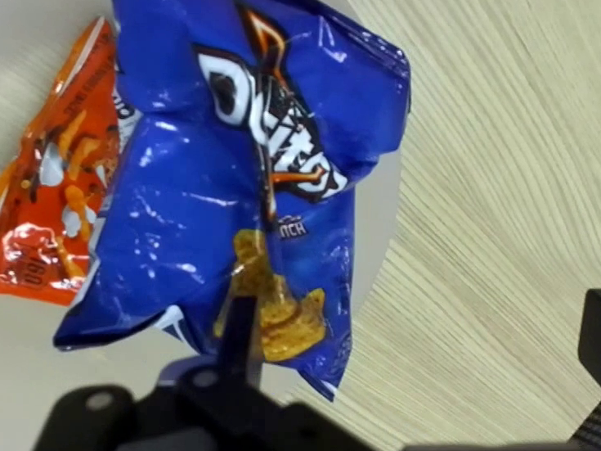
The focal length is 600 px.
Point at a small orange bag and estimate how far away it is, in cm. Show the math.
Location: (43, 214)
Edge pixels: (15, 297), (106, 19)
Apparent size = √((106 − 15)² + (297 − 19)²) = 293 px
Actual size ≈ 11.6 cm
Distance = focal length × actual size ÷ apparent size = 600 × 11.6 ÷ 293 = 23.8 cm
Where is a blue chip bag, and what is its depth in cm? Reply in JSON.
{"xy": [174, 205], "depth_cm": 18.9}
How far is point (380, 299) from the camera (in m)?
0.385
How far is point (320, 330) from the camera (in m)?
0.221
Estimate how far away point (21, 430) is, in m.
0.224
